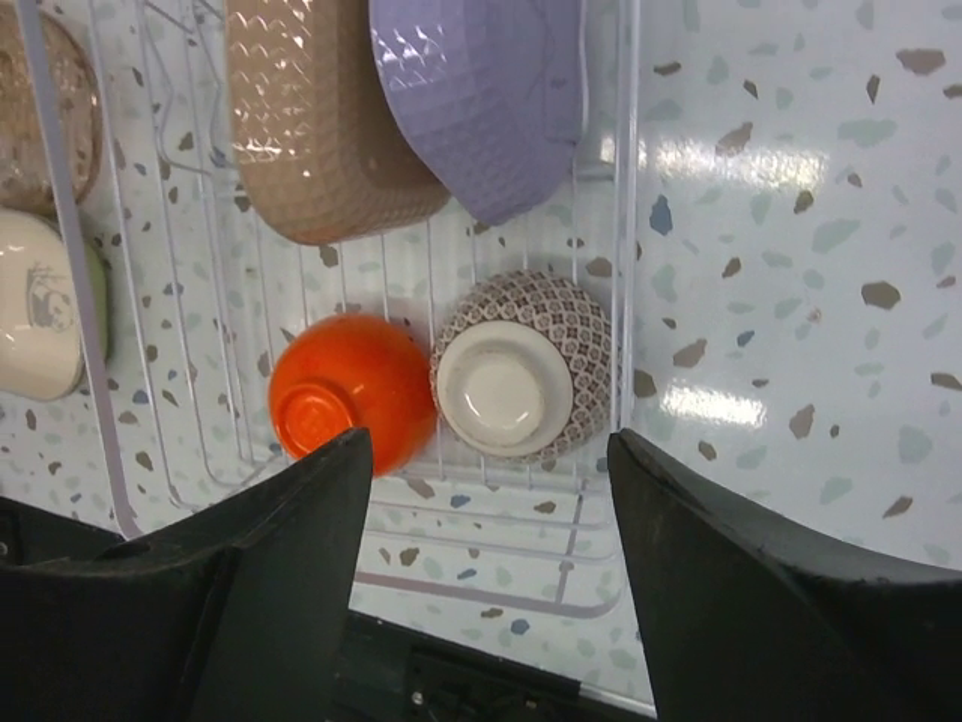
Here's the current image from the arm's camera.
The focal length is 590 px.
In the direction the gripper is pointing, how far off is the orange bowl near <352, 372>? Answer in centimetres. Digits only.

13.5

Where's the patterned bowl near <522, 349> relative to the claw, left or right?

right

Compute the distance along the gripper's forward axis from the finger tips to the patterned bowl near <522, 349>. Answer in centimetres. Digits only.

11.5

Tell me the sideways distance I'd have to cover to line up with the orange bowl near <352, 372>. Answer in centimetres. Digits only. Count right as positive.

-7.9

